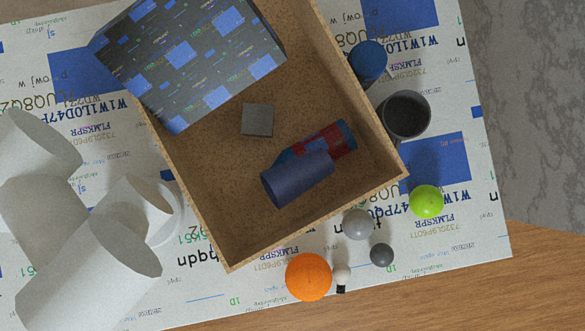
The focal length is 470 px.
### Which one is closer up, the bulb at pixel (341, 276) or the box at pixel (187, 54)?
A) the box
B) the bulb
A)

### I'd like to know the distance between the mug at pixel (404, 116) and the bulb at pixel (341, 276).
A) 19.1 centimetres
B) 30.8 centimetres
C) 49.6 centimetres
B)

### What distance separates the mug at pixel (404, 116) from the camera?
A) 84.9 centimetres
B) 53.0 centimetres
A)

### If I drew a straight line from the box at pixel (187, 54) to the spot at (338, 95), how long would it be?
A) 30.1 centimetres
B) 19.5 centimetres
C) 71.5 centimetres
D) 46.4 centimetres
A)

### Determine whether the spot at (115, 164) is positioned at a distance of less than 160 centimetres from the camera.
A) No
B) Yes
B)

### How far back from the lens is the ball at pixel (357, 224)?
A) 79.3 centimetres
B) 137.3 centimetres
A)

### what depth is the spot at (338, 95) at
A) 162.7 centimetres
B) 84.8 centimetres
B)

### Can you estimate how far the ball at pixel (357, 224) is from the spot at (560, 245)?
A) 74.1 centimetres
B) 121.8 centimetres
C) 200.3 centimetres
B)

